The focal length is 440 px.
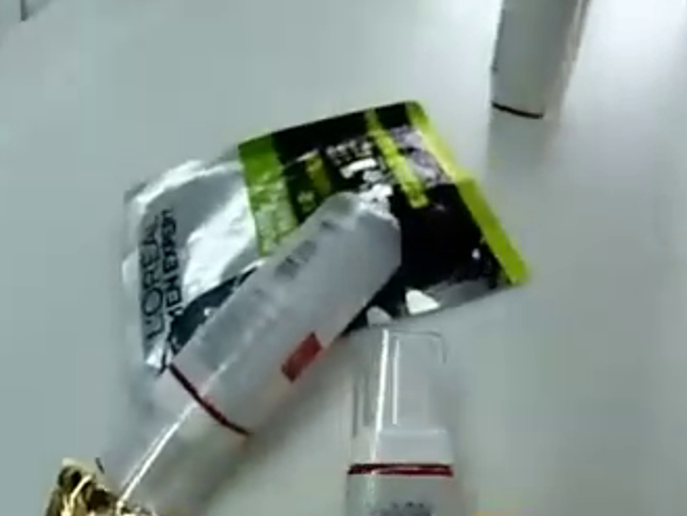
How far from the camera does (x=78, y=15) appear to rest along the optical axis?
509 mm

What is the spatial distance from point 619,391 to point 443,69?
20.6cm

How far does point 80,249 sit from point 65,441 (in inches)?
3.88

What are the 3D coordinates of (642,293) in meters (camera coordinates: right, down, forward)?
(0.121, 0.010, 0.150)

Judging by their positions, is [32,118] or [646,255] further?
[32,118]

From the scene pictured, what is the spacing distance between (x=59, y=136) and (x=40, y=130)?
41mm

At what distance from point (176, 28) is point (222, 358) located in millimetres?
362

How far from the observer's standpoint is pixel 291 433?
13.5 centimetres

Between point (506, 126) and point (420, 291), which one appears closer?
point (420, 291)

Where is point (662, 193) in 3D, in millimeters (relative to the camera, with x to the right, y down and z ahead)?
(160, -41, 182)

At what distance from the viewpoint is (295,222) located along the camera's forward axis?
0.601 ft

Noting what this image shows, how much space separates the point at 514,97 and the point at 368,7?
0.217 meters

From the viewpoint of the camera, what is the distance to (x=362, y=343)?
0.150 m

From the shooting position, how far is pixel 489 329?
14.9 cm

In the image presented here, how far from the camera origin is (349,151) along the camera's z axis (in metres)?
0.206

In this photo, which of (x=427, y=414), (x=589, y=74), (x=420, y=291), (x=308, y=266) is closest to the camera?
(x=427, y=414)

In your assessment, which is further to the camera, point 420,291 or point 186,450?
point 420,291

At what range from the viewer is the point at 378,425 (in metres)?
0.114

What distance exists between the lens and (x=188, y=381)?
0.392ft

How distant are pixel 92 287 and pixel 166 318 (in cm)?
5.1

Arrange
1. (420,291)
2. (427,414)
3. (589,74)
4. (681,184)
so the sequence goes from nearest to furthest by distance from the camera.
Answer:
(427,414) → (420,291) → (681,184) → (589,74)

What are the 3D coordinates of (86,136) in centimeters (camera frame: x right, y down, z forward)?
(-17.8, -9.1, 26.3)

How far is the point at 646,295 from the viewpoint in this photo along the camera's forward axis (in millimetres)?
150
